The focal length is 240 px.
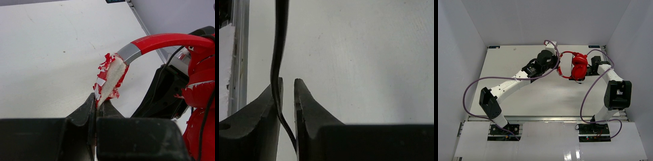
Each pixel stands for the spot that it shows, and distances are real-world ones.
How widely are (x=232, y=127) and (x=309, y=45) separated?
0.322 metres

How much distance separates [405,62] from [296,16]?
21.5cm

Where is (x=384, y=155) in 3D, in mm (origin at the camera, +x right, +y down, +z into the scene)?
(8, 10, 35)

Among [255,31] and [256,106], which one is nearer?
[256,106]

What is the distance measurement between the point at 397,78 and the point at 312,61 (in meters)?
0.133

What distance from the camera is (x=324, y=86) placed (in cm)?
34.5

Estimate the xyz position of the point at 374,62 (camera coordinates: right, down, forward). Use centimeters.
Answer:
(6.3, -2.4, 32.5)

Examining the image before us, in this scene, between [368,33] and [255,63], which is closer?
[368,33]

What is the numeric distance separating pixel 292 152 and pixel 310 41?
0.176m

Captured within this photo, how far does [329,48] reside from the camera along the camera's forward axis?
367 millimetres

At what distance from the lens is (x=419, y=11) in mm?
321

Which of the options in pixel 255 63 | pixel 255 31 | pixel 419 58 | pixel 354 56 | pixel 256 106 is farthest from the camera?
pixel 255 31

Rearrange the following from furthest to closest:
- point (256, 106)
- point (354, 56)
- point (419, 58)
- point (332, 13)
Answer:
point (332, 13), point (354, 56), point (419, 58), point (256, 106)

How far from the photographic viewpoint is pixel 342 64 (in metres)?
0.345

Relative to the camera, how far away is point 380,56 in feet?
1.063

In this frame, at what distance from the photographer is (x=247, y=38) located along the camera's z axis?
472 millimetres

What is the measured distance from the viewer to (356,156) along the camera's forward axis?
0.112ft

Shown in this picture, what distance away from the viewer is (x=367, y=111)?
1.002ft

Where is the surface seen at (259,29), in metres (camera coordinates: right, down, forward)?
(-0.137, -0.105, 0.462)

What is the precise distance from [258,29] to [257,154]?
0.437 m

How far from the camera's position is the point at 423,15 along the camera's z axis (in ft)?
1.042
